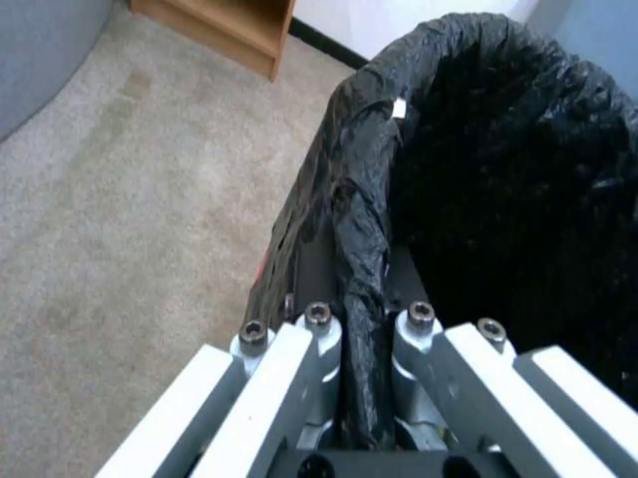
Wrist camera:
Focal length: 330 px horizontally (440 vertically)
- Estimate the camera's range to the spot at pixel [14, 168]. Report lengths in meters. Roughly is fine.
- roughly 0.50 meters
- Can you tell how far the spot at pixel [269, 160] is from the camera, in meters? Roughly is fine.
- roughly 0.77 meters
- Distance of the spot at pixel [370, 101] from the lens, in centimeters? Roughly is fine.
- roughly 11 centimeters
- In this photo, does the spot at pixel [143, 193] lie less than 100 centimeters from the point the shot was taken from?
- yes
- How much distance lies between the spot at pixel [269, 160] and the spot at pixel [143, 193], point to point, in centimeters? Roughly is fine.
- roughly 29 centimeters
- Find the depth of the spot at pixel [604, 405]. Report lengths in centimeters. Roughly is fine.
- roughly 6 centimeters
